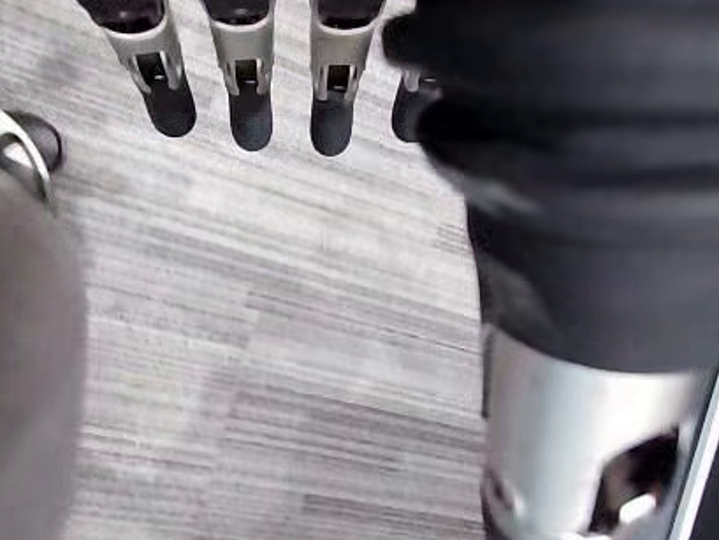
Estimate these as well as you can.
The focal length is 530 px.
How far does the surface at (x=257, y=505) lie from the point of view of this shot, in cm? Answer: 59.8
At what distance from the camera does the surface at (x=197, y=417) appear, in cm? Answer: 56.9
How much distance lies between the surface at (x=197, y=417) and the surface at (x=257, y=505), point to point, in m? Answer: 0.126
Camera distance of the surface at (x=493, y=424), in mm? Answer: 91
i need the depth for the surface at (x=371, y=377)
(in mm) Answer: 641
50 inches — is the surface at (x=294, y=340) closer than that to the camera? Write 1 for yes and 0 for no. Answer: 1
